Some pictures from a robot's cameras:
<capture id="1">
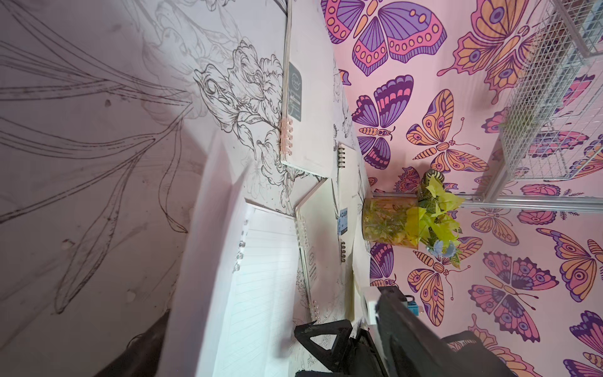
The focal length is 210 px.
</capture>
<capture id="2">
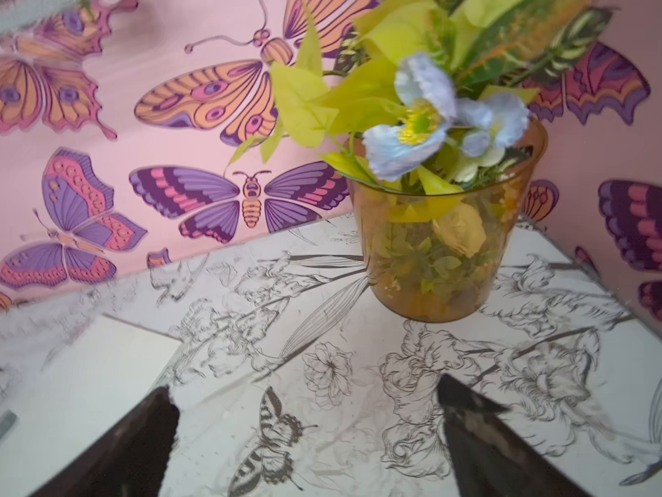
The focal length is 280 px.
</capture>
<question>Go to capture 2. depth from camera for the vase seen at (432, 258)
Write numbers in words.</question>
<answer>Twenty-seven centimetres.</answer>
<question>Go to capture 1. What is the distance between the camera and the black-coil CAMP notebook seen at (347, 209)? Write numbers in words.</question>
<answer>Fifty-three centimetres.</answer>
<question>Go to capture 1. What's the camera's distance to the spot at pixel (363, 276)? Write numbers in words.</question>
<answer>Seventy centimetres.</answer>
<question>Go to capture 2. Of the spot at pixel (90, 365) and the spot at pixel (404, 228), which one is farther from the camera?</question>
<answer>The spot at pixel (90, 365).</answer>
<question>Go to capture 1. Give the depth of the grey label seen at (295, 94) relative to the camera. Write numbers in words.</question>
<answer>Twenty-nine centimetres.</answer>
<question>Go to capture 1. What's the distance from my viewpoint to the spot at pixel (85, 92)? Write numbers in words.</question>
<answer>Eleven centimetres.</answer>
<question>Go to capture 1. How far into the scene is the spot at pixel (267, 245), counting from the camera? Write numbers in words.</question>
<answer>Twenty-four centimetres.</answer>
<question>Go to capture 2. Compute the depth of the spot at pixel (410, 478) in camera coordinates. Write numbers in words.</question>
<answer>Twenty-three centimetres.</answer>
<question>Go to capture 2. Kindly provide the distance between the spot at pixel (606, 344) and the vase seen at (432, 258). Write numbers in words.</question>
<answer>Seventeen centimetres.</answer>
